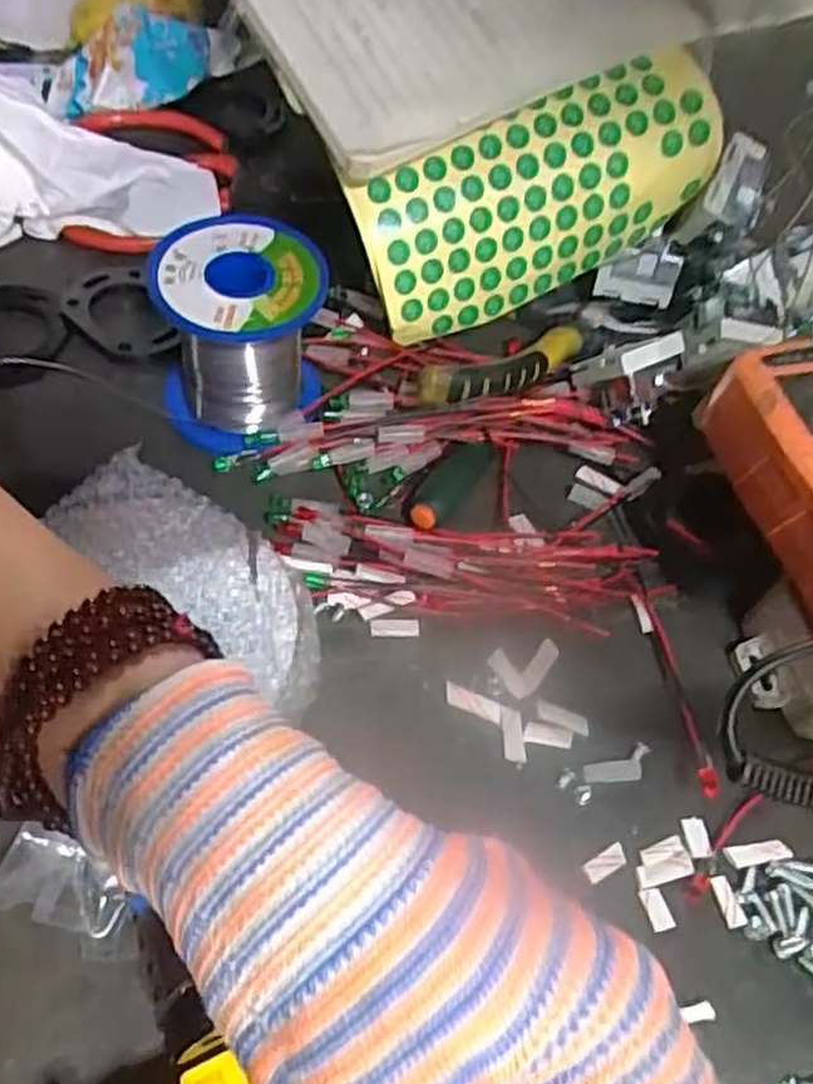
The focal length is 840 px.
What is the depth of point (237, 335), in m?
0.309
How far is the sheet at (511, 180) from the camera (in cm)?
36.0
